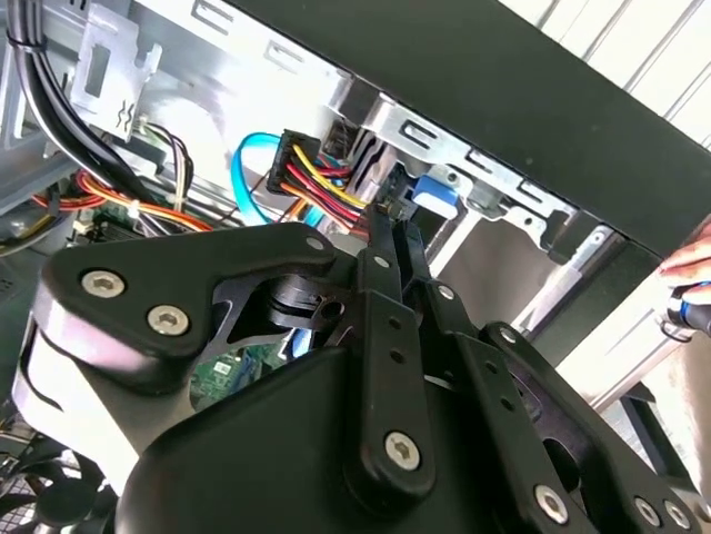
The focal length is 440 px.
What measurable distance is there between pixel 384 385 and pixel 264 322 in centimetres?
4.9

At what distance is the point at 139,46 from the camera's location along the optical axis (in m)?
0.225

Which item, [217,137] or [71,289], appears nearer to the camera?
[71,289]

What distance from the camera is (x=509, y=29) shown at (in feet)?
0.398

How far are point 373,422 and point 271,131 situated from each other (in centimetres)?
27.0

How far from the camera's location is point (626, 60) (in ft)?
0.953

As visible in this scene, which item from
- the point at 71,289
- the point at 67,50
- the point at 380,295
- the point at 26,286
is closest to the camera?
the point at 71,289

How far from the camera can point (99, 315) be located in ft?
0.220

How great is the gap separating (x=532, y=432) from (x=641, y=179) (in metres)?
0.107

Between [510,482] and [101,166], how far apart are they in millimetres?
224

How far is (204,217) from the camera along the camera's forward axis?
33.2cm

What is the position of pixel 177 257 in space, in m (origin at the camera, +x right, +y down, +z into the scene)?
(-0.035, -0.001, 0.086)

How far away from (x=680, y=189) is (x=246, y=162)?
256 millimetres

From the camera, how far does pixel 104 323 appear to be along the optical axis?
66 millimetres

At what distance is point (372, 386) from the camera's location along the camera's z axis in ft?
0.244

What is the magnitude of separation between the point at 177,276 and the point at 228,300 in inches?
0.59

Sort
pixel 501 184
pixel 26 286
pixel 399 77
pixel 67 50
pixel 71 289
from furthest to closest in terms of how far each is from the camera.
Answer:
pixel 26 286
pixel 67 50
pixel 501 184
pixel 399 77
pixel 71 289

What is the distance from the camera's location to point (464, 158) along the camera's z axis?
5.70 inches

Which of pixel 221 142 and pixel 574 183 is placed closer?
pixel 574 183

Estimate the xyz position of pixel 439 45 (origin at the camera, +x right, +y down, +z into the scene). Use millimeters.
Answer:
(24, -62, 123)

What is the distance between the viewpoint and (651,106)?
30.6 cm

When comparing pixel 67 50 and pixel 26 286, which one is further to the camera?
pixel 26 286

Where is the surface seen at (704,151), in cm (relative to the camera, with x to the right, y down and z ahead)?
(11.3, -3.6, 14.0)
